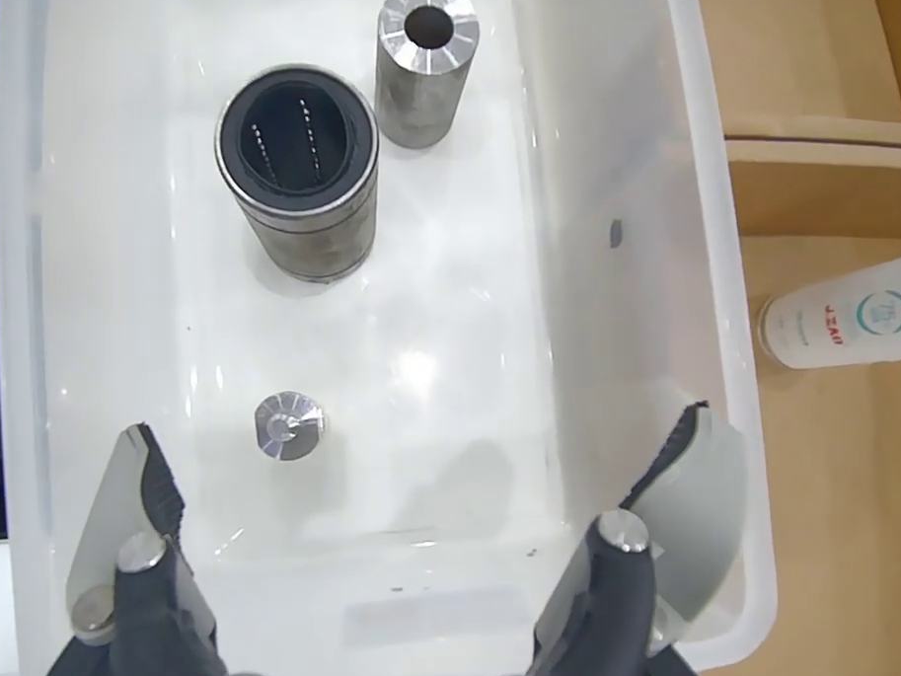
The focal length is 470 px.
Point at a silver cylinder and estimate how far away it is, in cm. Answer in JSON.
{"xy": [297, 138], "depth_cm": 16.9}
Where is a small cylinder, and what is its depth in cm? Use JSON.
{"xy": [429, 27], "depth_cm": 17.1}
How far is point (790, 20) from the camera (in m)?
0.229
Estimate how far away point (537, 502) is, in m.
0.217
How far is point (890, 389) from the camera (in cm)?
22.8
